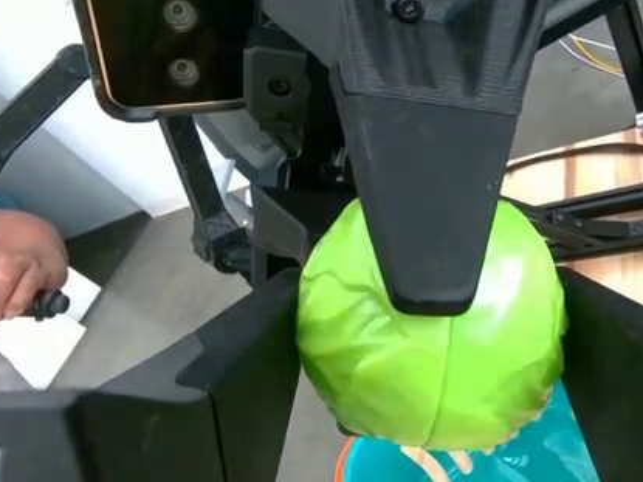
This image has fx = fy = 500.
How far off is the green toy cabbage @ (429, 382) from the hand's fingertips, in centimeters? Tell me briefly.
I'd put it at 2.9cm.
